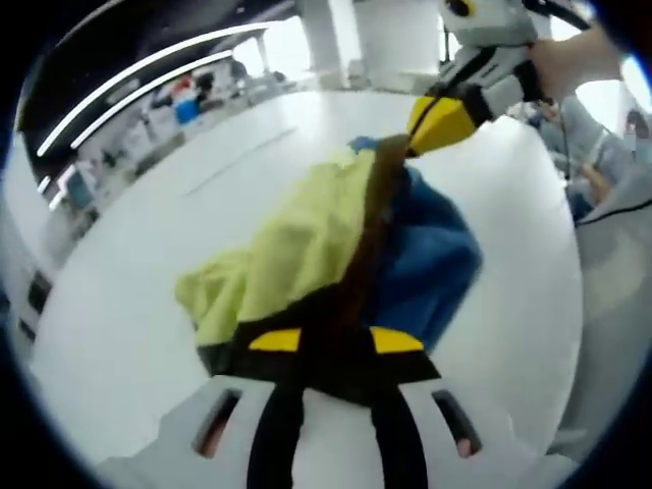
Point <412, 223> from point <168, 250>, distance? Give it in centimeters. No need to be exact.
30

For this image, determine the depth of point <451, 97>. Give it in centimeters. No need to be exact.
11

I need to know which is nearer the camera, point <459, 214> or point <176, 111>.
point <459, 214>

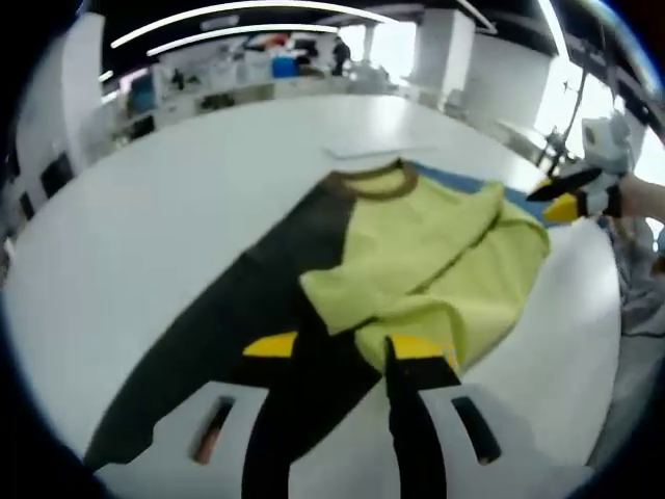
Point <350, 427> from point <302, 192>, distance? Give it in centimeters. No need to be exact.
24

For this image, determine the depth of point <302, 192>. Give it in centimeters. No need to be exact.
25

I need to know which is nearer the camera, point <179, 308> or point <350, 427>.
point <350, 427>

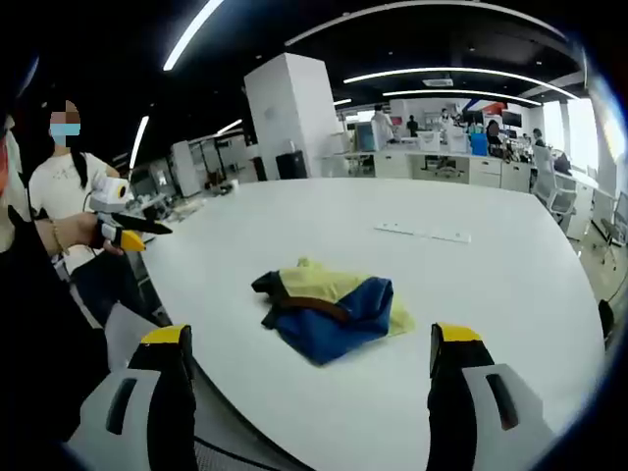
Point <400, 368> from point <456, 276>, distance? Give it in centimeters. No need to be exact.
24

For this image, determine the depth of point <466, 113>. Give it in centimeters. No need to be exact.
337

I need to know which is nearer the camera, point <374, 97> or point <281, 71>.
point <281, 71>

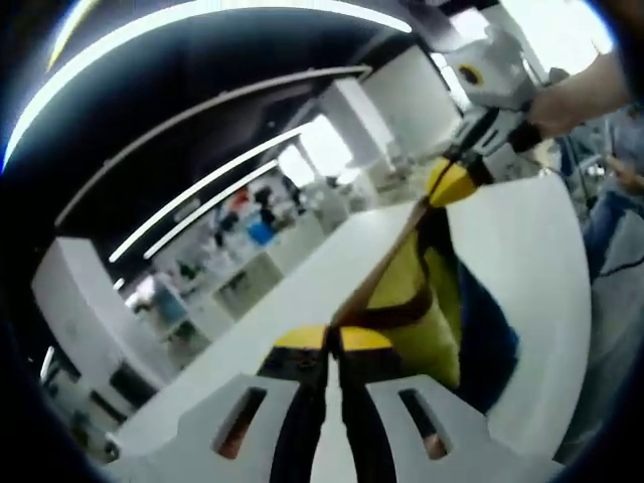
Point <413, 224> from point <405, 177>, distance? Give it in centimeters. No need to be exact.
379

For this image, determine the depth of point <180, 259>. Give it in centimeters. No need to be exact.
479

I need to know which is nearer the camera, point <329, 95> or point <341, 71>.
point <341, 71>

